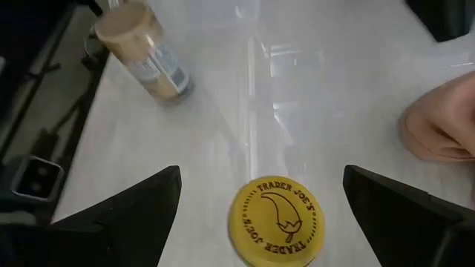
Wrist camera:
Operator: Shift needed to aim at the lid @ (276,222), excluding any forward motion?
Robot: 0.6 cm to the right and 2.7 cm down.
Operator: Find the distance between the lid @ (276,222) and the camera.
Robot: ~11.9 cm.
